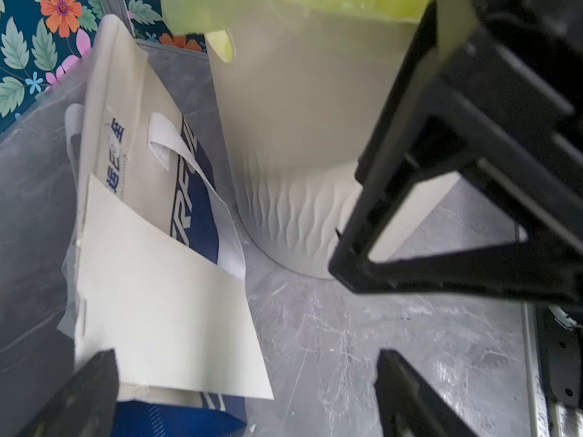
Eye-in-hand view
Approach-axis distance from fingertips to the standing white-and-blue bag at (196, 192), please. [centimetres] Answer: 16.7
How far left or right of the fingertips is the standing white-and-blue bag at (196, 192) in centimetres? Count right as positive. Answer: -4.2
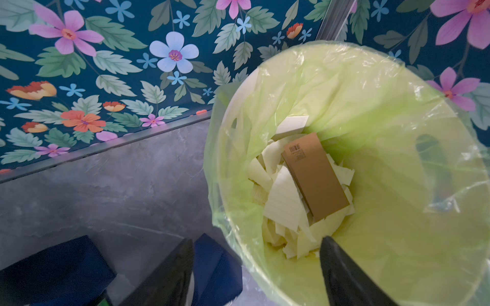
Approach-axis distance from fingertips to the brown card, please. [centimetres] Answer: 19.4
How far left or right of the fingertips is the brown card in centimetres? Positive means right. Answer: 11.0
